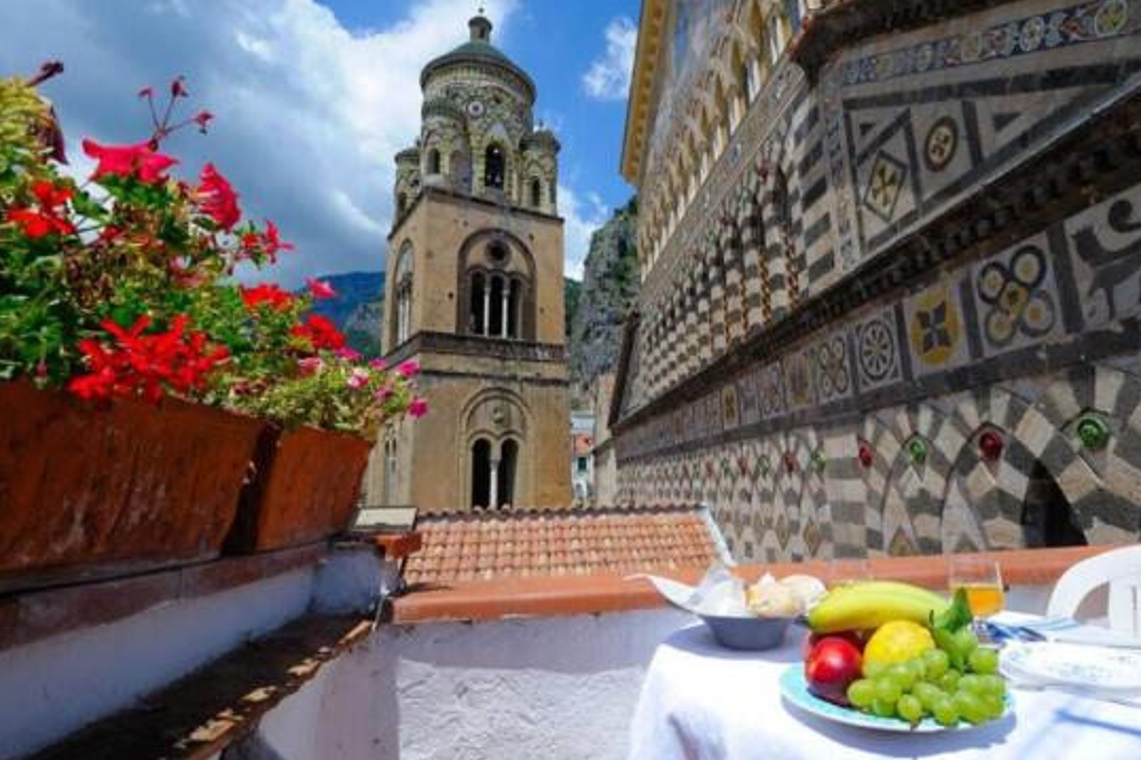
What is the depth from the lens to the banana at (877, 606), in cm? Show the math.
Opposite edges: (806, 614), (948, 598)
True size parallel to the image plane ~ 31.8 cm
Apparent size = sqrt((948 - 806)**2 + (614 - 598)**2) = 143 px
Focal length ~ 660 px
Depth = focal length * true size / apparent size = 660 * 31.8 / 143 = 146.8 cm
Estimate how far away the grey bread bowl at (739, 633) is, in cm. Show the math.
Opposite edges: (699, 618), (792, 621)
True size parallel to the image plane ~ 23.9 cm
Apparent size = sqrt((792 - 699)**2 + (621 - 618)**2) = 93 px
Depth = focal length * true size / apparent size = 660 * 23.9 / 93 = 169.6 cm
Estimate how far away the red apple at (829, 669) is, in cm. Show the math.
Opposite edges: (833, 635), (833, 703)
True size parallel to the image plane ~ 13.8 cm
Apparent size = 703 - 635 = 68 px
Depth = focal length * true size / apparent size = 660 * 13.8 / 68 = 133.9 cm
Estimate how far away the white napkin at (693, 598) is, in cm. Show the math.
Opposite edges: (627, 578), (741, 578)
True size parallel to the image plane ~ 30.5 cm
Apparent size = 741 - 627 = 114 px
Depth = focal length * true size / apparent size = 660 * 30.5 / 114 = 176.6 cm
